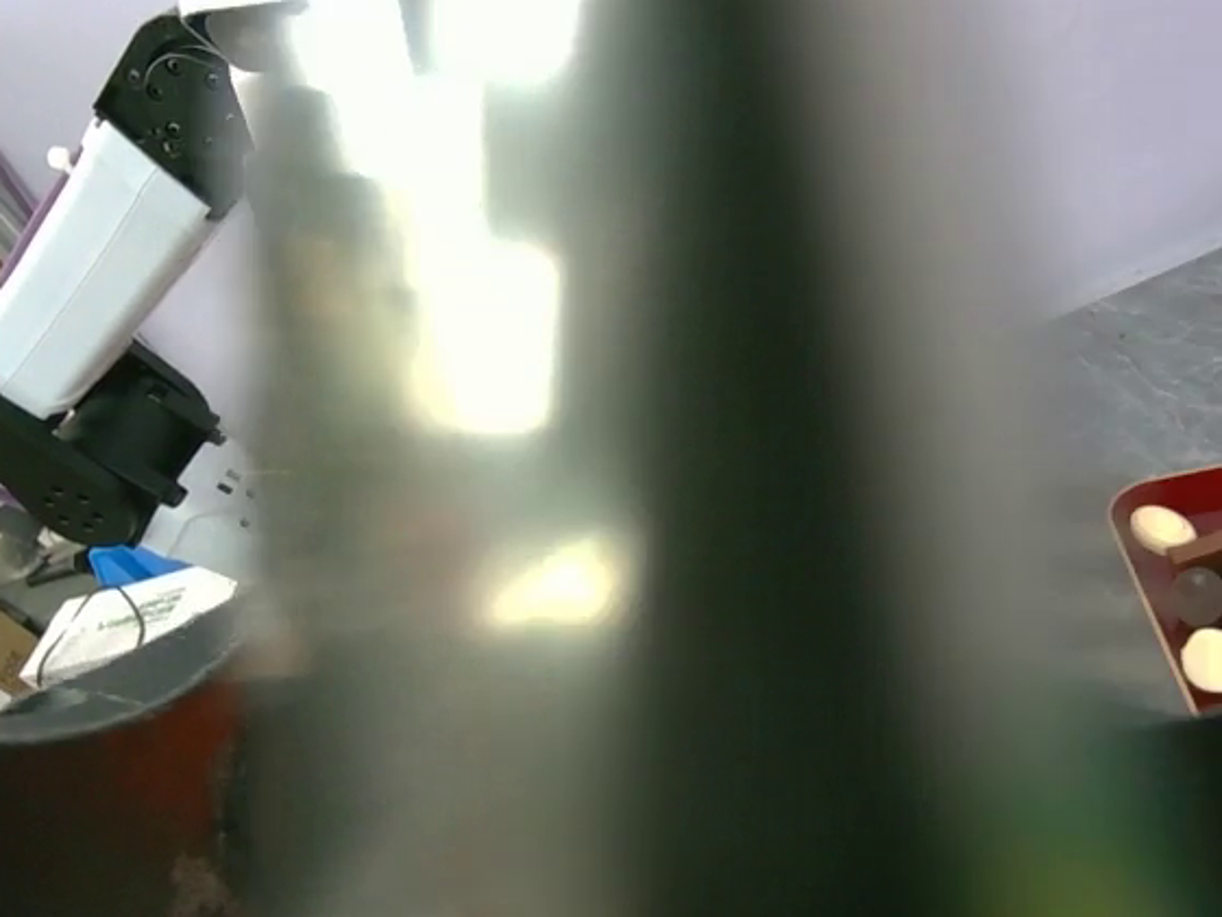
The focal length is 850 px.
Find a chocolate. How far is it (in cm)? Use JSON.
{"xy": [1196, 591], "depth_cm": 46.0}
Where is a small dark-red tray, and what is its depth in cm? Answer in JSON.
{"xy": [1216, 497], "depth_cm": 51.4}
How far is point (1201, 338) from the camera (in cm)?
61.1
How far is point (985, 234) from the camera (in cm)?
72.9
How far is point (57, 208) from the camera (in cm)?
34.6
